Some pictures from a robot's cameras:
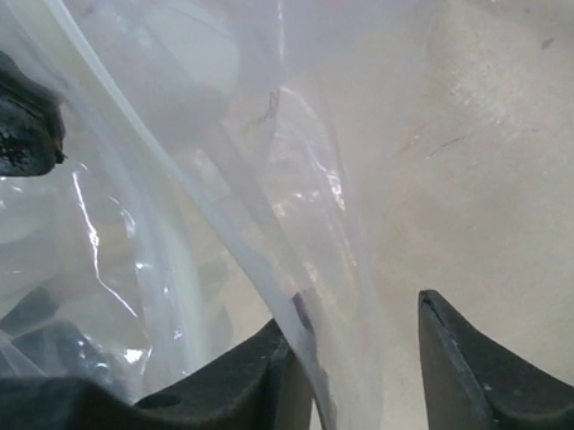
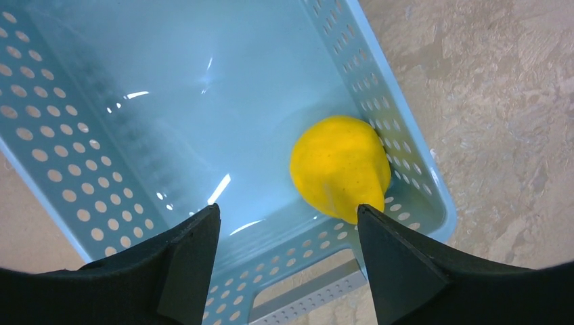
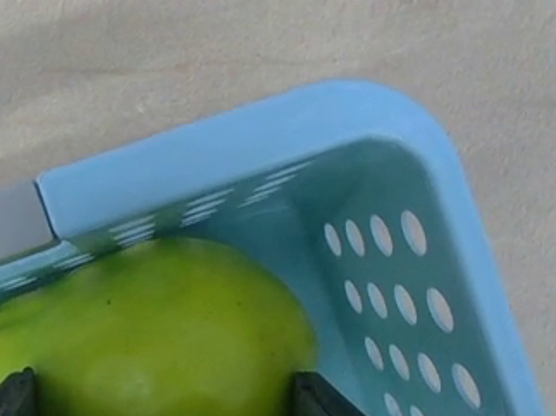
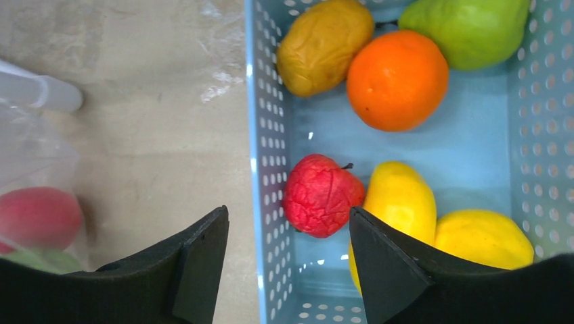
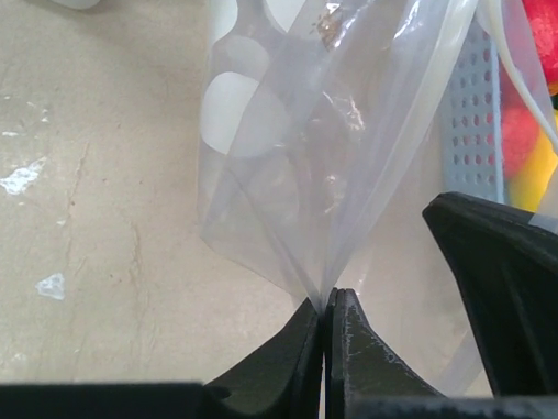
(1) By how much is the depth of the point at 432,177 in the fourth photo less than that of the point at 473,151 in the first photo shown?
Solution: 9 cm.
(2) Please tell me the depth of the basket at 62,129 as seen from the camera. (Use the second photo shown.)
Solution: 20 cm.
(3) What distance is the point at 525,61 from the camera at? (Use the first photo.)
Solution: 35 cm.
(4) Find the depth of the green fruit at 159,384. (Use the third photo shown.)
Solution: 12 cm.
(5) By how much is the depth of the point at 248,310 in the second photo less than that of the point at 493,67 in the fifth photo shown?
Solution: 11 cm.
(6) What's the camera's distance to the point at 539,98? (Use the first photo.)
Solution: 34 cm.
